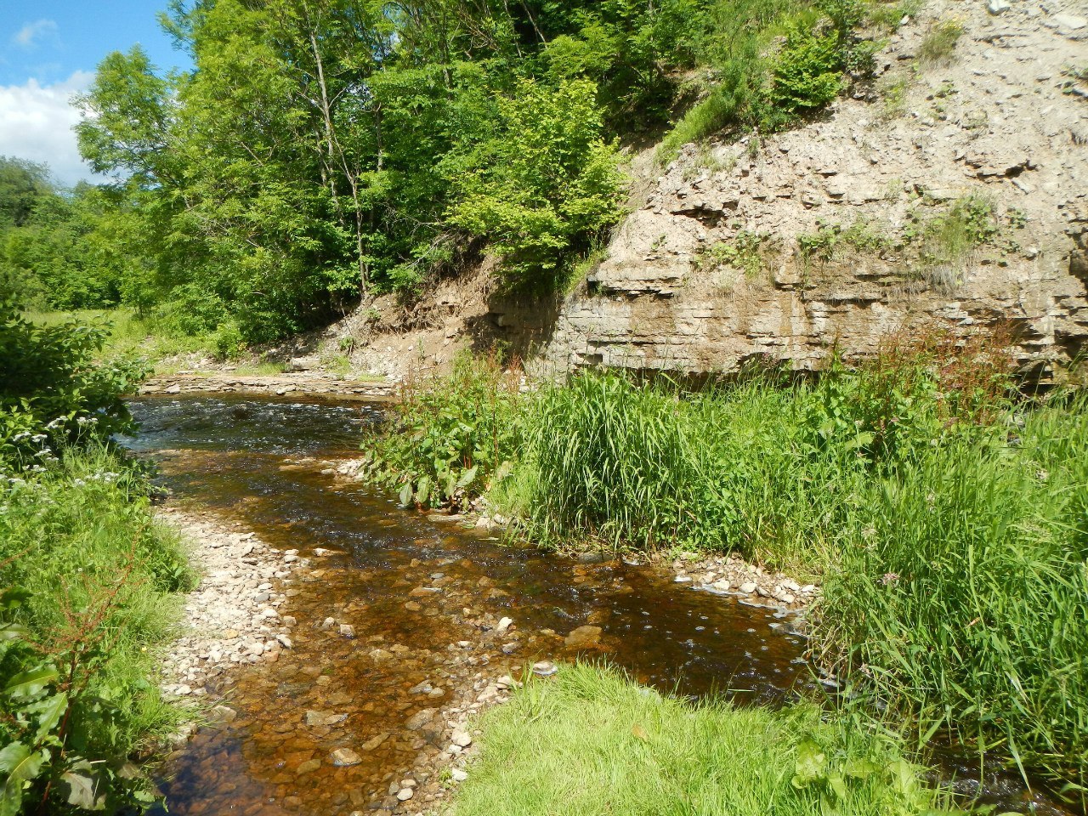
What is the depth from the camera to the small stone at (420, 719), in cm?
408.6
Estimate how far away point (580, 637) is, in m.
5.109
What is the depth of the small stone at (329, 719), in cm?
409.0
